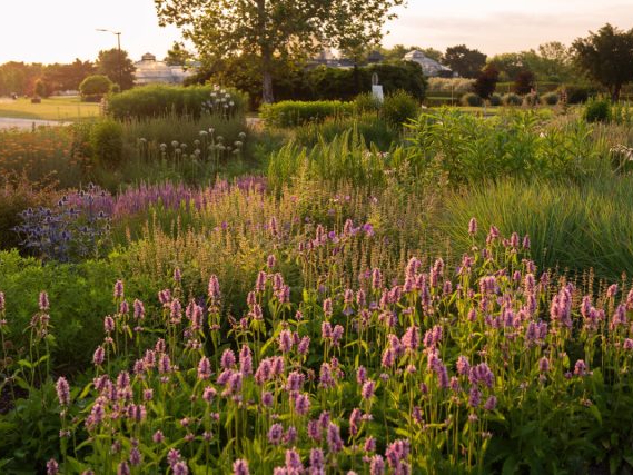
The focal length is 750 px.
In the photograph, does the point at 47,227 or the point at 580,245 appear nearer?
the point at 580,245

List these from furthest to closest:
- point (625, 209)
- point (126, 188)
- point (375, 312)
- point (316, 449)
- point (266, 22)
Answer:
point (266, 22), point (126, 188), point (625, 209), point (375, 312), point (316, 449)

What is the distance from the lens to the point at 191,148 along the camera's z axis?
1553cm

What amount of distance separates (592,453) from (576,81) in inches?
2366

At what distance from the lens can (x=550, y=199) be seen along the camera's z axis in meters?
6.26

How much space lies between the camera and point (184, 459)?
3.21 metres

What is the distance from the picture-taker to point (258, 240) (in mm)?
6311

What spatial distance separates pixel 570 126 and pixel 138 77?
7305 centimetres

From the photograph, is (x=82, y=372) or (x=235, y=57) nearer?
(x=82, y=372)

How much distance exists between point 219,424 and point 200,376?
2.80 feet

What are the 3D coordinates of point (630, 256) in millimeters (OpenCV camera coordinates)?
(2277, 137, 5405)

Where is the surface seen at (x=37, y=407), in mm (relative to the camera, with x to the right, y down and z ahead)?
(-1445, 881, 3892)

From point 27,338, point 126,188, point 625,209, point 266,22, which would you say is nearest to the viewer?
point 27,338

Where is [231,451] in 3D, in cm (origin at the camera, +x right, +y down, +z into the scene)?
(-38, 97, 339)

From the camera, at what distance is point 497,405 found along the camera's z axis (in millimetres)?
3610

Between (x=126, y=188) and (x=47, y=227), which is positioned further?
(x=126, y=188)

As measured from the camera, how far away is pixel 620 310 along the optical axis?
11.6ft

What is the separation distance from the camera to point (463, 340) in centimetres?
401

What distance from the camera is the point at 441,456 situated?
10.5 ft

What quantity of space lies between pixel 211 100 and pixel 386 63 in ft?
71.1

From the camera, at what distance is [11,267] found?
6098 mm

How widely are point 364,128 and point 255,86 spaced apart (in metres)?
23.0

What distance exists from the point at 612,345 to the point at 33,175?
1032cm
